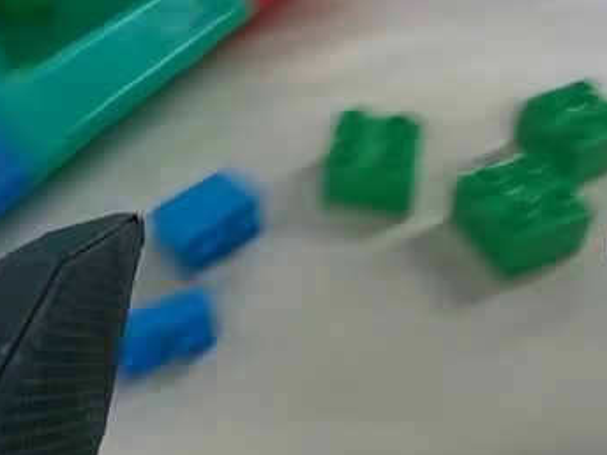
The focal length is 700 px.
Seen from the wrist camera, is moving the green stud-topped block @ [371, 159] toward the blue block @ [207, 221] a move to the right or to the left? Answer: left
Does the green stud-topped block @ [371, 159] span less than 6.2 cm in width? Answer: Yes
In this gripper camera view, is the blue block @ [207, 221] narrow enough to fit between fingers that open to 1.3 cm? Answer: No
